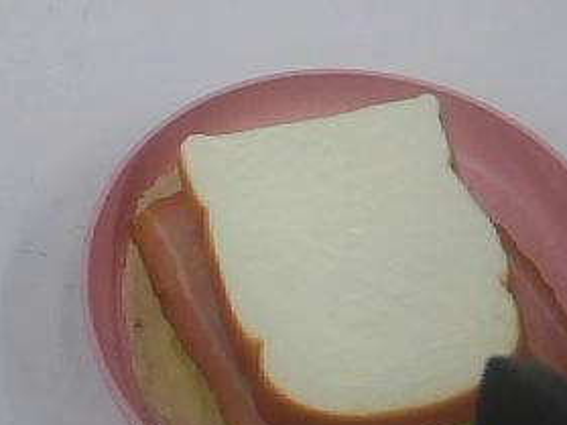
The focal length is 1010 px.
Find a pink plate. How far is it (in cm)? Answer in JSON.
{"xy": [531, 190], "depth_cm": 42.2}
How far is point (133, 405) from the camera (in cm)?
36.4
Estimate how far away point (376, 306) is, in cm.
35.1
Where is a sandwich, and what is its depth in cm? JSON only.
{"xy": [324, 289], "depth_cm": 35.6}
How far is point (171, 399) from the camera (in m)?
0.377
